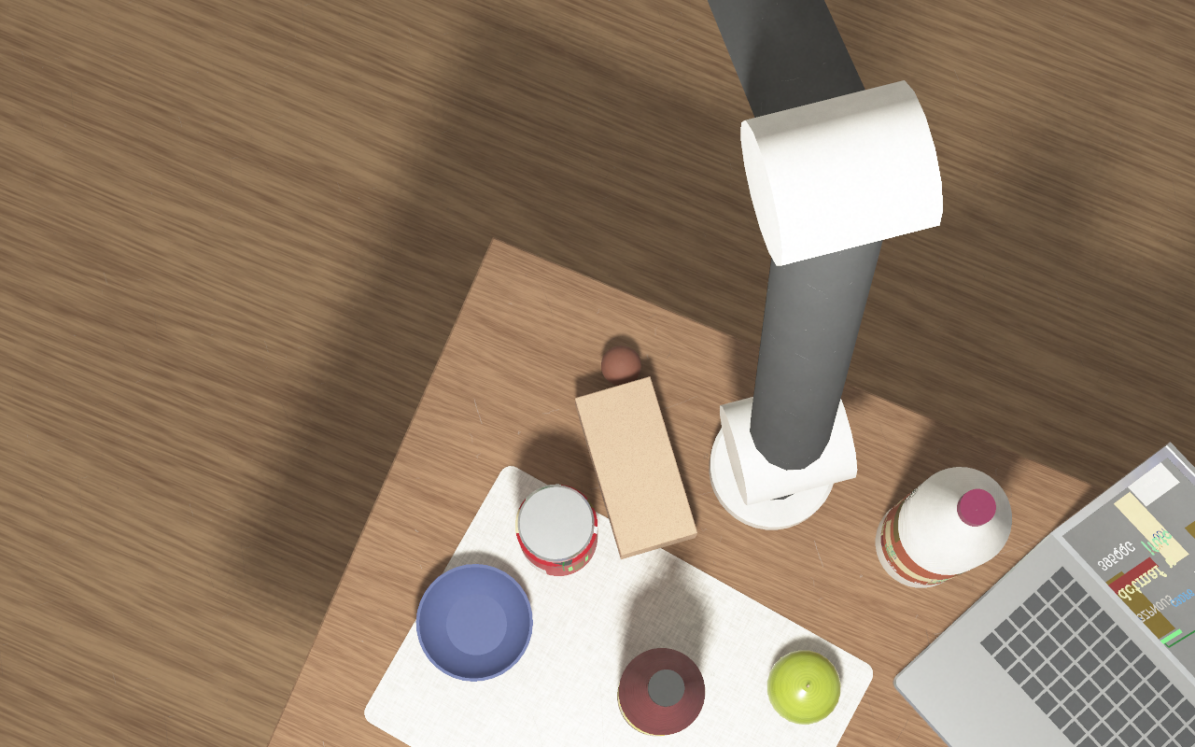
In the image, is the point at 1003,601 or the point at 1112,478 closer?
the point at 1003,601

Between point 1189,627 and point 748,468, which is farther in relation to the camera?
point 1189,627

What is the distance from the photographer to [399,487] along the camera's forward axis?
2.010m

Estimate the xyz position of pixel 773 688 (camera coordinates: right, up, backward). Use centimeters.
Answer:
(16.6, -29.8, -192.4)

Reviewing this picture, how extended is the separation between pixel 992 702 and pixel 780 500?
28.1 cm

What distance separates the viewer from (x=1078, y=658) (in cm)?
196.8

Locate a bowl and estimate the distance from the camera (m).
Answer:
(474,623), 1.980 m

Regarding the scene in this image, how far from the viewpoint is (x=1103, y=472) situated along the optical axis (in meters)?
2.801

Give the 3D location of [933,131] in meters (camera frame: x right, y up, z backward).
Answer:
(0.476, 0.343, -2.889)

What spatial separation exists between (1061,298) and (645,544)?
111.3 cm

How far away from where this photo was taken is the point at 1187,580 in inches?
74.56

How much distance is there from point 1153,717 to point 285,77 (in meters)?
1.556

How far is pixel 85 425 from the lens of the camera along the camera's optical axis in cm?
281.4

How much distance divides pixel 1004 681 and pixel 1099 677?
0.301ft

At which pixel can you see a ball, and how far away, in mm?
[621, 365], 1991 mm

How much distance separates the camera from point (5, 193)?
2.873 meters

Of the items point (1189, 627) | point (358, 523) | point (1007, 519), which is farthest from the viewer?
point (358, 523)

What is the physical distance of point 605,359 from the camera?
2.000m

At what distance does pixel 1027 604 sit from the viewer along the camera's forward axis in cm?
197.6
